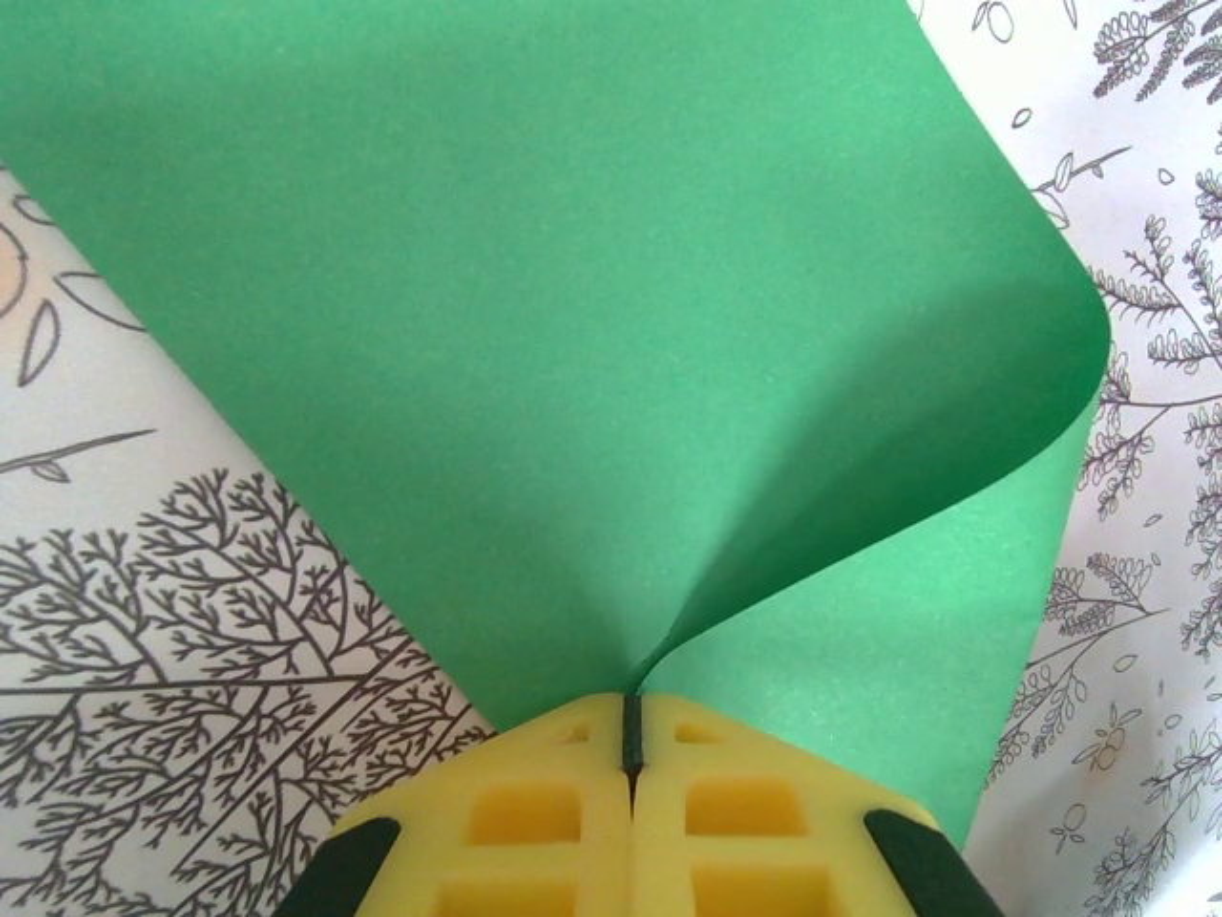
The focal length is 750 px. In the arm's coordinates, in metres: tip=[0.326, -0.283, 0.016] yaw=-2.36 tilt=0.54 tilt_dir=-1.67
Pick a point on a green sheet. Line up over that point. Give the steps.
Green sheet: pixel (638, 319)
Spot straight below the gripper: (624, 724)
Offset right in the image ≈ 0.002 m
Offset up in the image ≈ 0.052 m
Image right, in the arm's axes = (cos(yaw), sin(yaw)) = (cos(-2.36), sin(-2.36)) = (-0.710, -0.704)
Image up, in the arm's axes = (-sin(yaw), cos(yaw)) = (0.704, -0.710)
Move = offset right · image right + offset up · image up = 0.002 · (-0.710, -0.704) + 0.052 · (0.704, -0.710) = (0.035, -0.038) m
Target = tip + move = (0.326, -0.283) + (0.035, -0.038) = (0.361, -0.321) m
Length of the move = √(0.035² + (-0.038)²) = 0.052 m
Lined up to begin with (within 0.02 m)? 0.052 ≥ 0.02, so no
